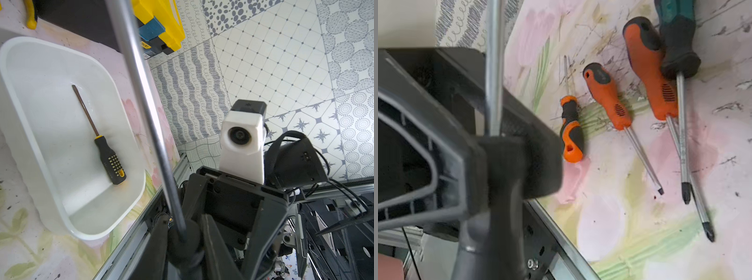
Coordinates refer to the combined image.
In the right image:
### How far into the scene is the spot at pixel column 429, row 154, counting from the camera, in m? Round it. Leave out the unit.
0.09

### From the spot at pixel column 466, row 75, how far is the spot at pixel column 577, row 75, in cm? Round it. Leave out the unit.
34

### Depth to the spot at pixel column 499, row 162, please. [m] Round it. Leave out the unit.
0.09

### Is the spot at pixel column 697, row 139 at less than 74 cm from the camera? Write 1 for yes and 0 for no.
1

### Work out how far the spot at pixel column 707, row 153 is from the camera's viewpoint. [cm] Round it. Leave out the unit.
30

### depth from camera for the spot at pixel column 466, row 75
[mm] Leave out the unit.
124

